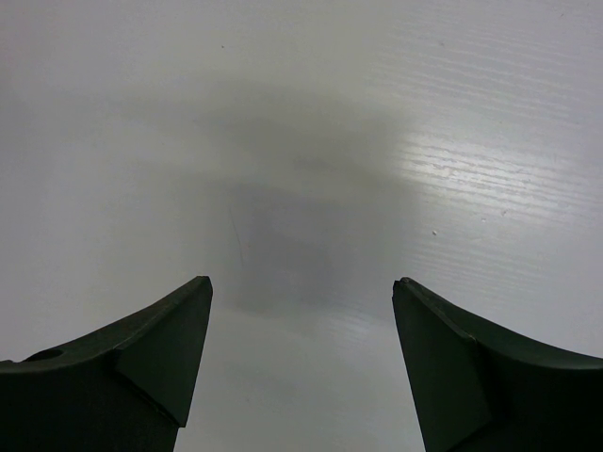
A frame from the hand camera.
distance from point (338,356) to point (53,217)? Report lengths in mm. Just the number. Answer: 232
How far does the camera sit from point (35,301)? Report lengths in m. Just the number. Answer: 0.291
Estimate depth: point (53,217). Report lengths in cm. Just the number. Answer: 27.3
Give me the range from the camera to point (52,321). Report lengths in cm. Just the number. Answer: 29.2
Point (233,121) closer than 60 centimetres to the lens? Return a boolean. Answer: True
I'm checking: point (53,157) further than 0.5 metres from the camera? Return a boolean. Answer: False
